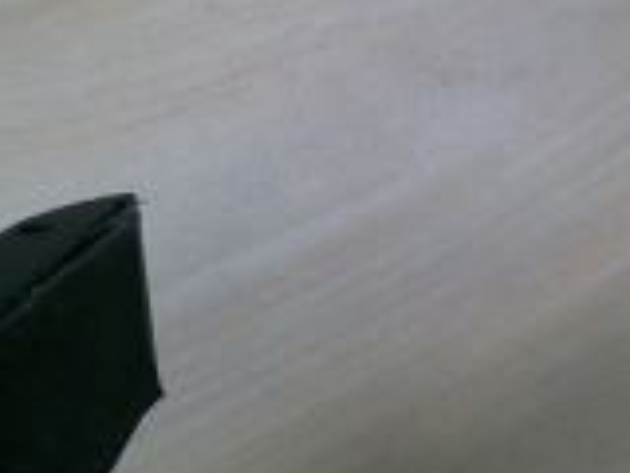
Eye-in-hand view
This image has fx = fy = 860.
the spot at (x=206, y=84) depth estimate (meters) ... 0.15
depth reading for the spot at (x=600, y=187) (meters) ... 0.14
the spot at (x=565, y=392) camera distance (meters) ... 0.13
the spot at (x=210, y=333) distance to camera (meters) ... 0.14
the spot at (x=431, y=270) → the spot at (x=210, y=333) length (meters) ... 0.04
